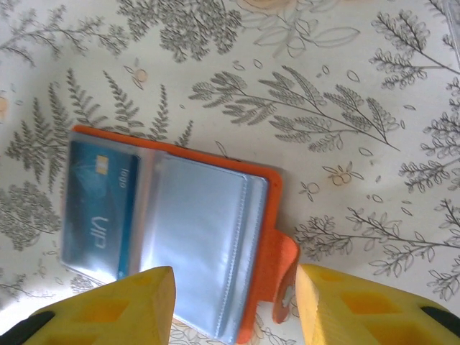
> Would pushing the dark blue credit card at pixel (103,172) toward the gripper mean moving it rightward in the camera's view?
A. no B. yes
B.
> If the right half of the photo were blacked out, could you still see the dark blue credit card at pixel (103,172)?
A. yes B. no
A.
